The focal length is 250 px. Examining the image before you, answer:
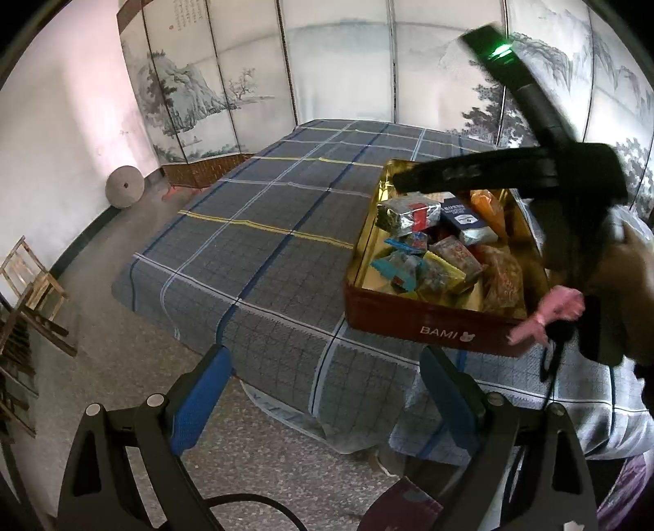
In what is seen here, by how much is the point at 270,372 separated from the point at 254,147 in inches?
59.84

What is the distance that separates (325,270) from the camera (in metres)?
0.248

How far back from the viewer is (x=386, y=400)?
0.534 feet

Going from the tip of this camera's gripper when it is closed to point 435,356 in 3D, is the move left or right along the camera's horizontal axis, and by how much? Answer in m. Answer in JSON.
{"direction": "right", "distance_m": 0.045}

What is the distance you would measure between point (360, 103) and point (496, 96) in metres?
0.633

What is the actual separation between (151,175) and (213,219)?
286.8cm

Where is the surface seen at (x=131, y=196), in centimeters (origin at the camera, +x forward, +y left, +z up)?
(194.8, 202.5, 84.6)

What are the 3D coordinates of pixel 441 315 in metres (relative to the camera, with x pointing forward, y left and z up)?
(0.154, -0.077, -0.025)

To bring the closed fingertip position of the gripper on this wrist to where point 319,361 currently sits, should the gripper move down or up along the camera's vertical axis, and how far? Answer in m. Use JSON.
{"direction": "down", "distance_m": 0.029}

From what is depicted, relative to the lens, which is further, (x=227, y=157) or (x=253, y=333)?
(x=227, y=157)

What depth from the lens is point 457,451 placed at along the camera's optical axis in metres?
0.142

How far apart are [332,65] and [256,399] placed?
4.547 feet

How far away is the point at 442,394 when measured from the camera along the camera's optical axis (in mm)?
82

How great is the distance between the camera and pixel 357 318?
0.188 meters

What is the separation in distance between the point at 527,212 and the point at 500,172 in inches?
12.44

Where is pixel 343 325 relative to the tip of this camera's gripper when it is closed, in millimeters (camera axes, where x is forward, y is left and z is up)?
(75, -14, -5)

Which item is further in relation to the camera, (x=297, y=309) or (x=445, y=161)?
(x=297, y=309)

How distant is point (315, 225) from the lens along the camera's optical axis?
11.82 inches

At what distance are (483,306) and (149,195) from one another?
286.6 centimetres

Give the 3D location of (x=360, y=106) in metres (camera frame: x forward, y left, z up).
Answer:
(0.978, -0.163, 0.803)

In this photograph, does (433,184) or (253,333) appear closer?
(433,184)

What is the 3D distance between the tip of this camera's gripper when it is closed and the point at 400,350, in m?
0.083

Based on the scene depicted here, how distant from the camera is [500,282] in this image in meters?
0.188

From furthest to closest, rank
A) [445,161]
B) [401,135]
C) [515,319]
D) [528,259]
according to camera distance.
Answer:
[401,135]
[528,259]
[515,319]
[445,161]

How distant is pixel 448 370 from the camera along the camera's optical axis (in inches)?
3.29

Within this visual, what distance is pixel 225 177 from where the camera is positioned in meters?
0.439

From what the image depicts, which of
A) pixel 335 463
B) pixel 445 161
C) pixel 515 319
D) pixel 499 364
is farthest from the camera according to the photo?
pixel 335 463
